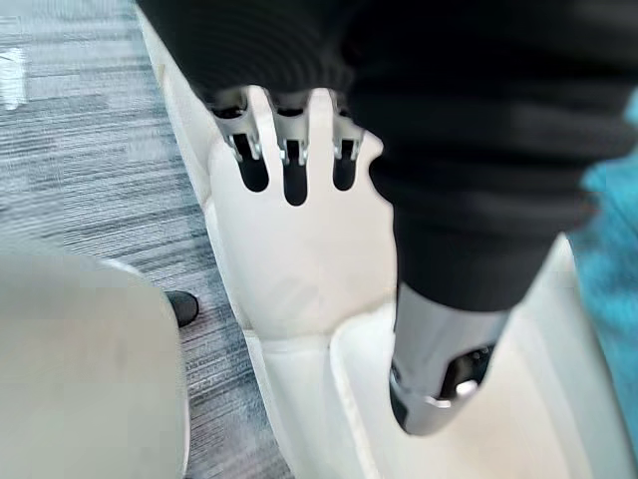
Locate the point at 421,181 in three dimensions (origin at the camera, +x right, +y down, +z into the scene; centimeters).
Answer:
(1.6, -1.1, 5.1)

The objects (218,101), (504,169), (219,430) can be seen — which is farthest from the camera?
(219,430)

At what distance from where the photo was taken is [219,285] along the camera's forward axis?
629 millimetres

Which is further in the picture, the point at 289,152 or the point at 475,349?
the point at 289,152

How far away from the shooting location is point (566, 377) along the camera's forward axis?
0.679 ft

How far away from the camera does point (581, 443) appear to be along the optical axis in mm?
187

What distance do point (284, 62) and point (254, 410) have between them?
0.640 meters

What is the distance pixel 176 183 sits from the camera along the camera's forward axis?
0.653 m

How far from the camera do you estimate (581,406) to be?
0.198 meters

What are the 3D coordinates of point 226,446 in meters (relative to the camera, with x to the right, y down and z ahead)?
(-0.183, 0.359, 0.545)

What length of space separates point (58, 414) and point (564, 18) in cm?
18.8

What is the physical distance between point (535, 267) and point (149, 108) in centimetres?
83.4

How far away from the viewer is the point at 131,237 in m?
0.587

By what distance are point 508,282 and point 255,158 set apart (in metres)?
0.133

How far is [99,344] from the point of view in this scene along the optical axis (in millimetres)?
145

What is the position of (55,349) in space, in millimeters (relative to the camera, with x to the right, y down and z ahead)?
(-118, 44, 130)

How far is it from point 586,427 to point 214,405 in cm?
54.9

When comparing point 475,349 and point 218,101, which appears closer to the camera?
point 475,349

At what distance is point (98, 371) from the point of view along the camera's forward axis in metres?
0.140

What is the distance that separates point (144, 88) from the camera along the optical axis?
696mm

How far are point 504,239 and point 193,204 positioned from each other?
0.693 m

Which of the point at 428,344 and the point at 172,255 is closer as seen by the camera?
the point at 428,344

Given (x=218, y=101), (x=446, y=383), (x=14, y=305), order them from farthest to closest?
1. (x=14, y=305)
2. (x=218, y=101)
3. (x=446, y=383)
